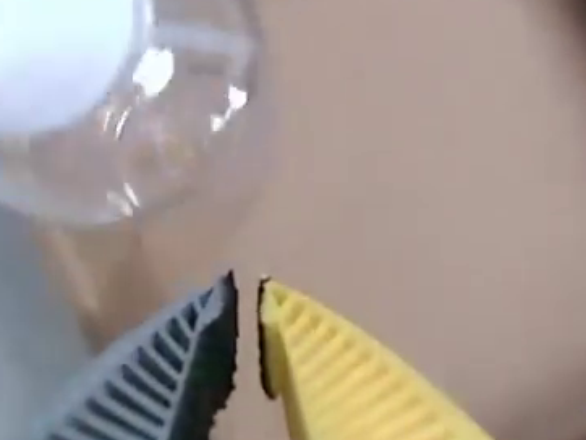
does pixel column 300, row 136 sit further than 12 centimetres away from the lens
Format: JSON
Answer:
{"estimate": true}
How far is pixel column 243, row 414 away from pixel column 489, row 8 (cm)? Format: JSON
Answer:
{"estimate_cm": 11.7}
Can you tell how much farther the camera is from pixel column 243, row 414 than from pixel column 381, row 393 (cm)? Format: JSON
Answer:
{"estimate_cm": 8.4}
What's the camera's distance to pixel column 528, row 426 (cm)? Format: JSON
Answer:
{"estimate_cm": 18.1}
